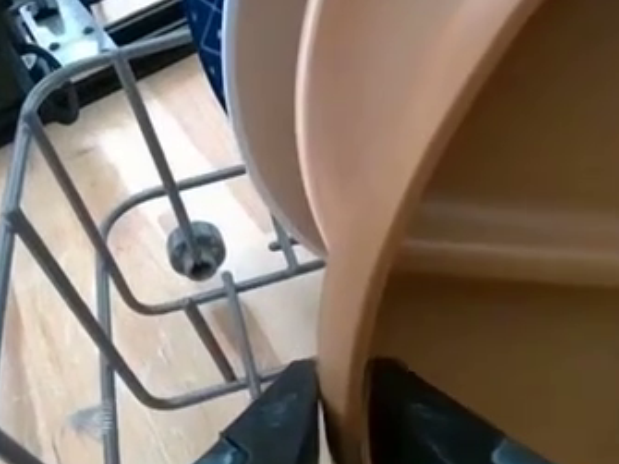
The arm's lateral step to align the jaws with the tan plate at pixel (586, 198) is 40 millimeters right.
